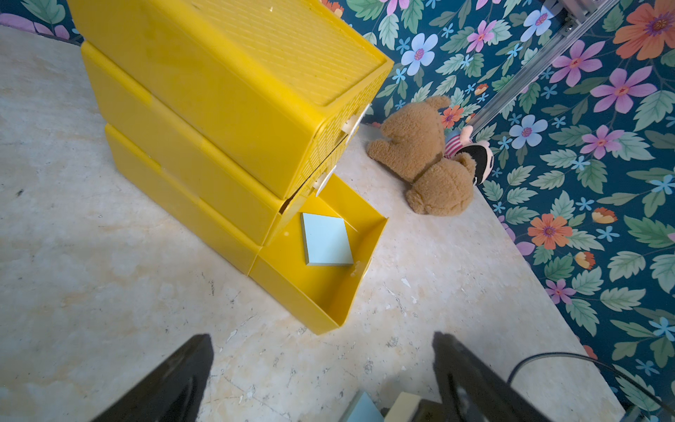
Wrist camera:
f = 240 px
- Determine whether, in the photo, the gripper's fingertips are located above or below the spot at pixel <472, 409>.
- The gripper's fingertips appear above the spot at pixel <472, 409> in the photo.
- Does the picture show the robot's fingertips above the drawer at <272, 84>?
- No.
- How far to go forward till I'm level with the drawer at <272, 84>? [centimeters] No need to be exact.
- Still 9 centimeters.
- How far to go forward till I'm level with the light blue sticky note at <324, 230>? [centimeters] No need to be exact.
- Still 25 centimeters.
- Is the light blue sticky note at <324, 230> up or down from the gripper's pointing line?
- Move down.
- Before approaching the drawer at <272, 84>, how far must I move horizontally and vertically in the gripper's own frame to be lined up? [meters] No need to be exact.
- It's 0.03 meters left and 0.09 meters up.
